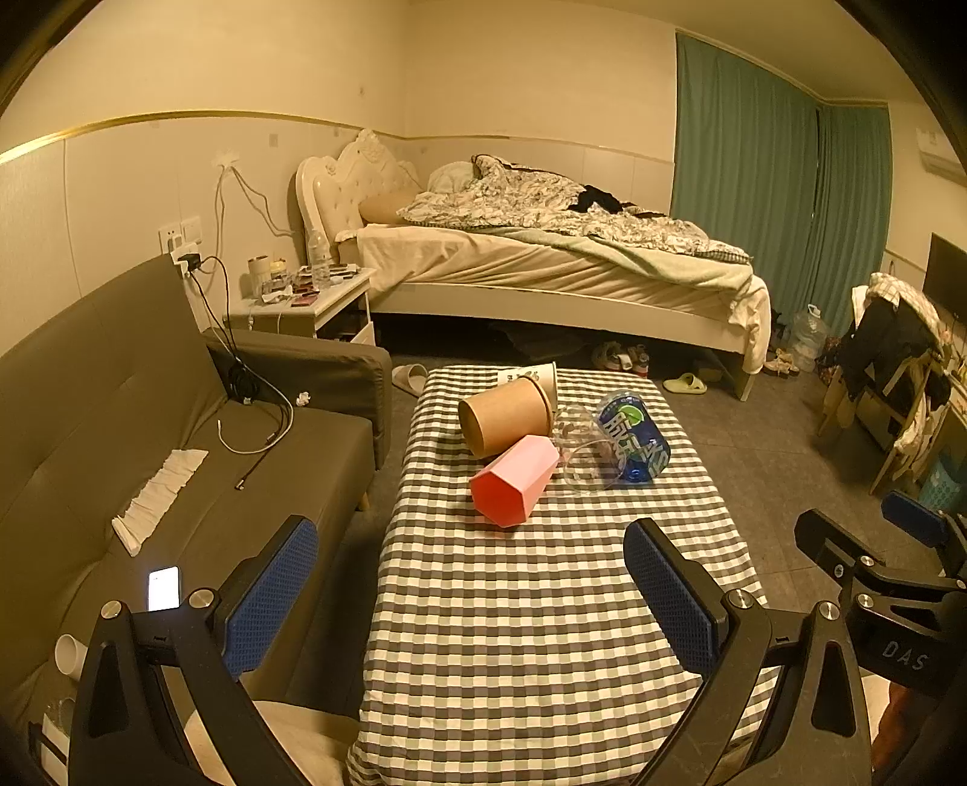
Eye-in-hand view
Question: How wide does the hand have to open to take the pink faceted cup @ <514, 481>? In centimetres, please. Round it. Digits only.
Answer: 6

Question: Of the pink faceted cup @ <514, 481> and the blue cup @ <635, 439>, which has the smaller depth?
Answer: pink faceted cup

Question: need distance the blue cup @ <635, 439> to the checkered table @ <514, 605>
In centimetres, please. Round it. Digits only.
Answer: 23

Question: The brown paper cup @ <505, 418> and the grey sofa @ <152, 424>: which of them is farther from the lens?
Answer: grey sofa

Question: distance camera the checkered table @ <514, 605>
In centimetres, please. Round it. Digits only.
Answer: 30

Question: How far does the pink faceted cup @ <514, 481> extend at its longest? In centimetres, please. Round it. Digits only.
Answer: 11

Question: the depth at the bed @ <544, 254>? In centimetres, please. Round it. Digits only.
Answer: 134

